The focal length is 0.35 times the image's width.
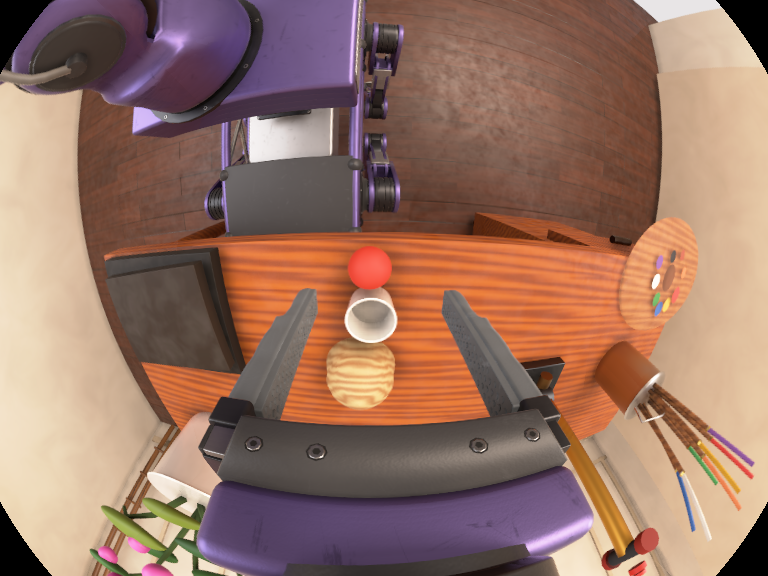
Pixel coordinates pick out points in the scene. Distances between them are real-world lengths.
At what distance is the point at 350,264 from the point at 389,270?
0.160 feet

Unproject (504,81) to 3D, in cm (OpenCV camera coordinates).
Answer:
(54.2, -92.8, 84.9)

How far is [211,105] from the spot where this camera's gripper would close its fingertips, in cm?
24.8

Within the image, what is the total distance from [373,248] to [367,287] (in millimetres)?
49

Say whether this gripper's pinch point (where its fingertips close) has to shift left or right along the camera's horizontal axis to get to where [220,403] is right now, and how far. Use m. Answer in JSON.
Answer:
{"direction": "left", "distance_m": 0.049}

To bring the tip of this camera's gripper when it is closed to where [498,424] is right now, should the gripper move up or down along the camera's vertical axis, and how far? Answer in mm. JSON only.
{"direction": "down", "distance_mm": 26}

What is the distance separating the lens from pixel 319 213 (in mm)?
541

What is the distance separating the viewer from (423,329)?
16.71 inches

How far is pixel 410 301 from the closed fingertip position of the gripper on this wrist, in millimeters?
239

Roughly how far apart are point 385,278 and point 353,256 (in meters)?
0.048

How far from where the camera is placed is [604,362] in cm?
48.3

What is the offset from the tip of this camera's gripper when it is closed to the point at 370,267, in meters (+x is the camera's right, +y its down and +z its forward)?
(-0.014, -0.033, 0.143)

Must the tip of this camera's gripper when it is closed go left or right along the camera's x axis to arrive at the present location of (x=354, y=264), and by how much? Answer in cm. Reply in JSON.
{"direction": "left", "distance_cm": 3.3}

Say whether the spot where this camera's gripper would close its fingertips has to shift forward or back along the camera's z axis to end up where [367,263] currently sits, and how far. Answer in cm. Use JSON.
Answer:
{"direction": "forward", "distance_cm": 14.3}

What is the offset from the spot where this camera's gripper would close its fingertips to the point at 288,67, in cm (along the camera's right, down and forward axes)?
(-8.4, -20.8, 0.2)

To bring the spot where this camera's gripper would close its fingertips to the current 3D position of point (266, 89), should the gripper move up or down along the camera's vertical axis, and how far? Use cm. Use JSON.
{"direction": "up", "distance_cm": 19.0}

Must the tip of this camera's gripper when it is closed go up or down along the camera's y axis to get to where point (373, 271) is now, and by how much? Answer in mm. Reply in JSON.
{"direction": "up", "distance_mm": 28}

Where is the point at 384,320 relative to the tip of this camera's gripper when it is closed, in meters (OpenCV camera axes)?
(0.003, 0.041, 0.231)

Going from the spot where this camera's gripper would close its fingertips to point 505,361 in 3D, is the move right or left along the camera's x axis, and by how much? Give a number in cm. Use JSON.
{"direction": "right", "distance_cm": 5.1}

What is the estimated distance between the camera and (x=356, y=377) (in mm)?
367
